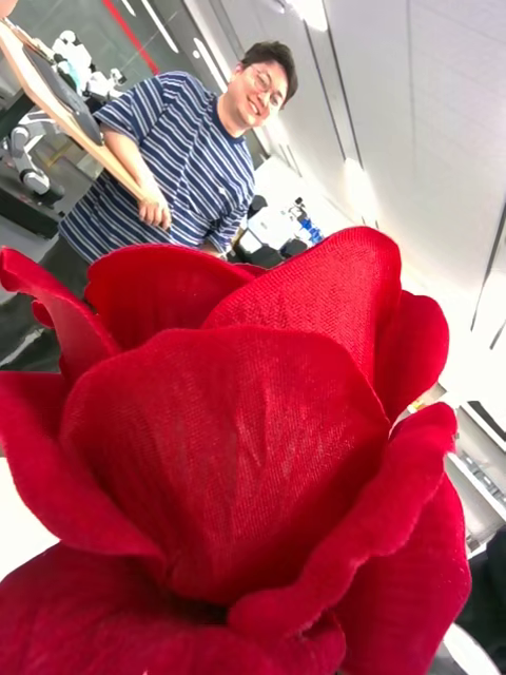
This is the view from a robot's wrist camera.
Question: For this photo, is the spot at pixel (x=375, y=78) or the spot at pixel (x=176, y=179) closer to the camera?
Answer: spot at pixel (x=176, y=179)

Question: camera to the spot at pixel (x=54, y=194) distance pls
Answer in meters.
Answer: 3.72

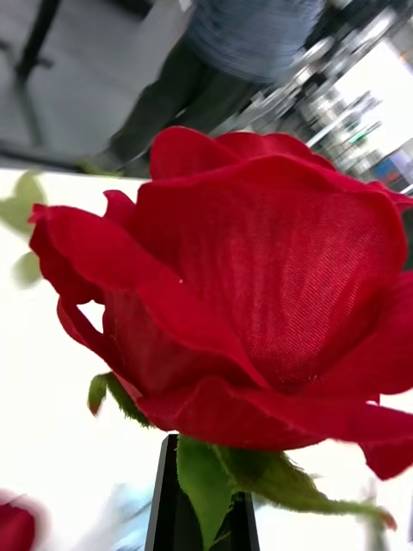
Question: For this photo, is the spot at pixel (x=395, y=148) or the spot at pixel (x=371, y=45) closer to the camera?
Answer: spot at pixel (x=371, y=45)

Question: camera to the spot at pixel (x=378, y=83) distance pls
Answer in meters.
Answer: 2.82

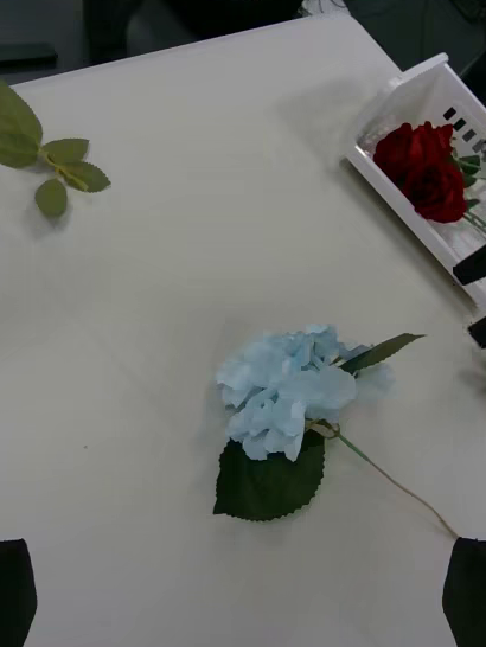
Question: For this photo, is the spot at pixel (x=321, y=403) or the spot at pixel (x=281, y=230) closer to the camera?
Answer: spot at pixel (x=321, y=403)

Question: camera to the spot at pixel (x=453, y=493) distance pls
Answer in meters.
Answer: 0.52

